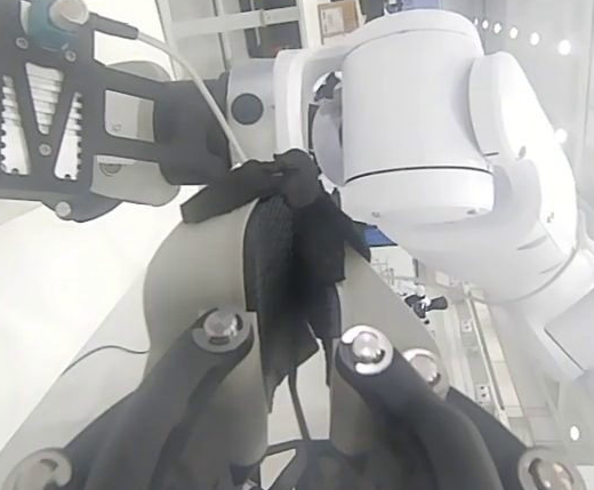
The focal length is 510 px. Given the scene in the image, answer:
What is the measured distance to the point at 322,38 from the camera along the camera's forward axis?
213.3 cm

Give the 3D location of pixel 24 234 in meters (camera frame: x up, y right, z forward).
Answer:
(0.009, -0.186, 0.353)

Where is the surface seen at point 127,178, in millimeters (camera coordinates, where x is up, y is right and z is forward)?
(35, -86, 260)

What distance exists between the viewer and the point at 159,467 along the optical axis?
0.250ft

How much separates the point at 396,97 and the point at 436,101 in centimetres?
1.9

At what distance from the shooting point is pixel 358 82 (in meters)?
0.250

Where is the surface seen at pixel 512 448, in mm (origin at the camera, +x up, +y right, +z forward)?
(-31, 33, 80)

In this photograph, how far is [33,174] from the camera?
0.548ft

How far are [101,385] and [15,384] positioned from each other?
4.081 ft

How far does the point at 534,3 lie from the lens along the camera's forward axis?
601.9 cm

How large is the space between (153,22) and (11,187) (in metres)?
0.458

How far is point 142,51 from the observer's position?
1.718 ft

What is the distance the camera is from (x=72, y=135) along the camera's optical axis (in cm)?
17.7

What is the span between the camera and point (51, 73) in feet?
0.559

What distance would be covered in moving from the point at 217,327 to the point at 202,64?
2458 millimetres

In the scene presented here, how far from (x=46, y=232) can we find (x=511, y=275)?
323 mm

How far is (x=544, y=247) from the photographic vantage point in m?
0.289
